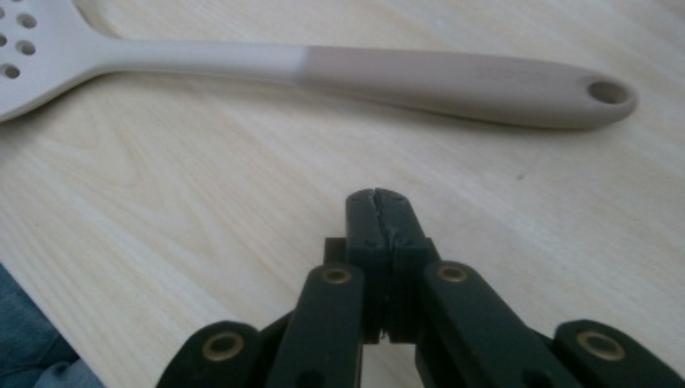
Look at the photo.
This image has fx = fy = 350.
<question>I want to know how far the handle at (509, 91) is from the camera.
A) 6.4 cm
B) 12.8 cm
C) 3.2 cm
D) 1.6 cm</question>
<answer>B</answer>
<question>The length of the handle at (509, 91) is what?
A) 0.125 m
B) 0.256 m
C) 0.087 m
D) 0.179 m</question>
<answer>A</answer>
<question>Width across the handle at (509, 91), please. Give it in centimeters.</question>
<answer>2.3 cm</answer>
